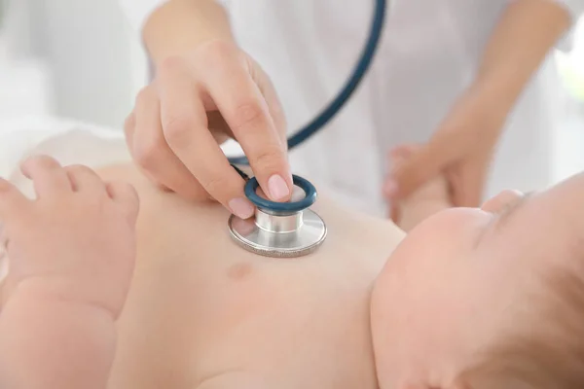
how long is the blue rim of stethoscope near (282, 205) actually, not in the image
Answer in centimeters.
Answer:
3.2 cm
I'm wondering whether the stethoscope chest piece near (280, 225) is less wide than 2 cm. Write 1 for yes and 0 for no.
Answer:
0
